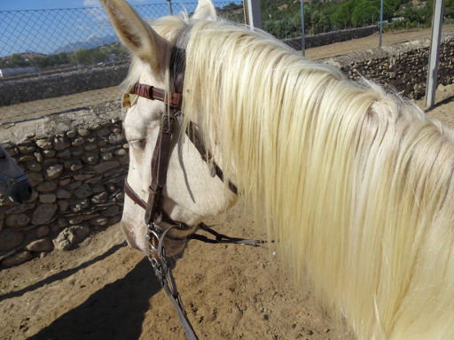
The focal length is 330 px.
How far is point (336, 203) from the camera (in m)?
0.91
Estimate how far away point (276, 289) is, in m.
2.33
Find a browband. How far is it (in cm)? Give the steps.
Position in the image: (153, 96)
Endpoints: (125, 93), (182, 98)
Span in pixels = √((182 − 125)² + (98 − 93)²) = 57 px
Real span ≈ 18.8 cm
Distance from the camera = focal length × real span ÷ span in pixels = 330 × 18.8 ÷ 57 = 108.8 cm
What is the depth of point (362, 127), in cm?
87.8
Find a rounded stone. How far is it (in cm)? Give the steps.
Position in the image: (40, 245)
Endpoints: (26, 247), (52, 243)
Span in pixels = √((52 − 26)² + (247 − 243)²) = 26 px
Real span ≈ 22.6 cm
Distance from the camera = focal length × real span ÷ span in pixels = 330 × 22.6 ÷ 26 = 286.8 cm
